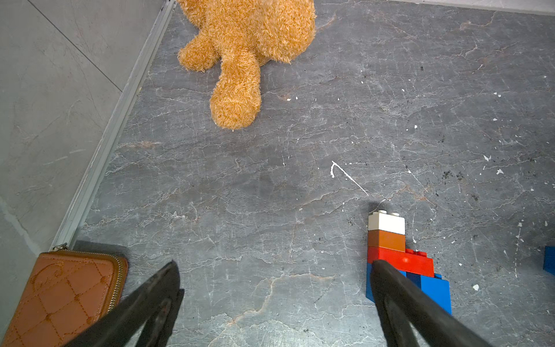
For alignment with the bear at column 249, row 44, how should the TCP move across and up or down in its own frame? 4.0 cm to the left; 10.8 cm up
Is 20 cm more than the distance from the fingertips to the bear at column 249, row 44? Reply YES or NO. NO
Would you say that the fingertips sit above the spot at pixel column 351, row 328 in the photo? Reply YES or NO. YES
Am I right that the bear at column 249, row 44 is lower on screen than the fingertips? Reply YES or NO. NO
